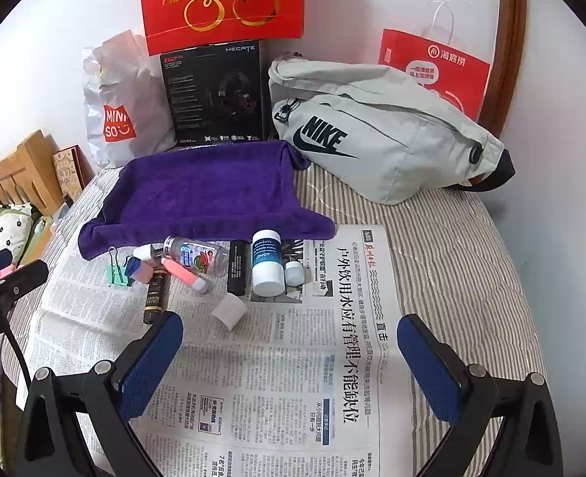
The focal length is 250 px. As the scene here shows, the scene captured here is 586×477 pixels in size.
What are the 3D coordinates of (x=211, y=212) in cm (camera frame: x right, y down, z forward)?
(-12.7, -4.1, 37.7)

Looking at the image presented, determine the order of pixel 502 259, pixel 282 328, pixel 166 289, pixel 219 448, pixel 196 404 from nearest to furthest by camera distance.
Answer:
pixel 219 448 → pixel 196 404 → pixel 282 328 → pixel 166 289 → pixel 502 259

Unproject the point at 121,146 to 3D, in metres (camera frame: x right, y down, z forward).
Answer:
(-0.380, -0.207, 0.441)

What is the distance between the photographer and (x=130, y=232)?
0.319 m

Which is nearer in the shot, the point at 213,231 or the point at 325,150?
the point at 213,231

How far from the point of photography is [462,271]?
30.9 cm

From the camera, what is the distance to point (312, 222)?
33.1cm

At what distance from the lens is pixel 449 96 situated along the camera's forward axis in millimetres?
382

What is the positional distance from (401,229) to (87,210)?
60.5cm

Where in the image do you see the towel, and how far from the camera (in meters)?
[207, 192], 0.409 meters

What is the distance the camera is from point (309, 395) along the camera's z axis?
210mm

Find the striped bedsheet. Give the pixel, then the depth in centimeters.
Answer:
(469,258), 32.5 centimeters

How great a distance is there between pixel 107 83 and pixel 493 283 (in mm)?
748

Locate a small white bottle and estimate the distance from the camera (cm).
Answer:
[294, 272], 29.0 cm

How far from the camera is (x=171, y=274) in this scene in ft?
1.005

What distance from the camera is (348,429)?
0.188 m

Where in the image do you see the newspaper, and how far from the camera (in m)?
[285, 393], 0.211 m

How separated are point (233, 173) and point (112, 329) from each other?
0.329 meters

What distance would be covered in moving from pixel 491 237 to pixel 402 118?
0.900 feet

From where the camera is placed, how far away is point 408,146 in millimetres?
304

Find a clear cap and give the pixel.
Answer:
(228,312)

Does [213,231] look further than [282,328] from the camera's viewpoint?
Yes
